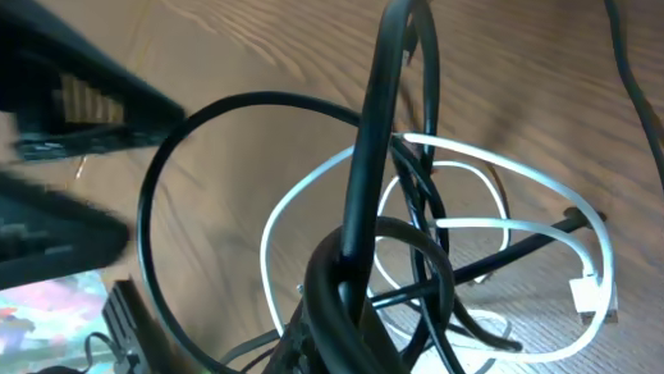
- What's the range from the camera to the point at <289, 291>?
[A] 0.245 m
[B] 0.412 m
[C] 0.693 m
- [B] 0.412 m
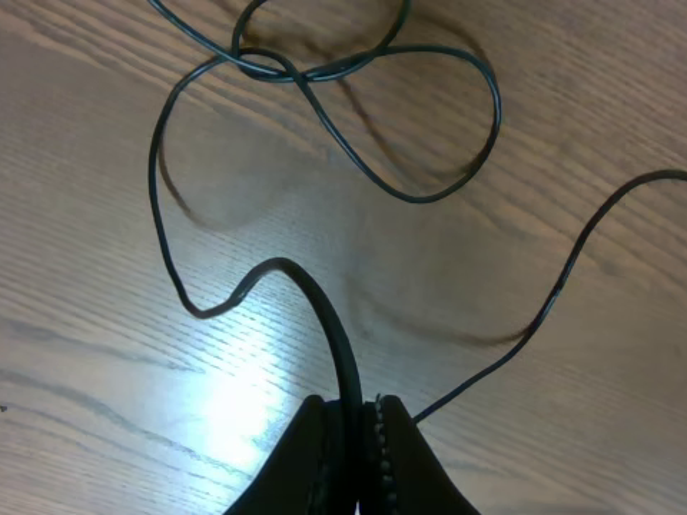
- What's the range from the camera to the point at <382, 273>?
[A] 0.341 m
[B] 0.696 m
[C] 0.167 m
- [A] 0.341 m
